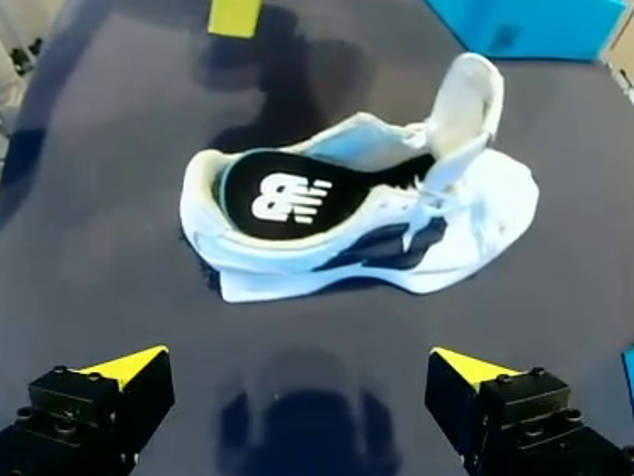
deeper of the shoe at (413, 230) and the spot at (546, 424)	the shoe at (413, 230)
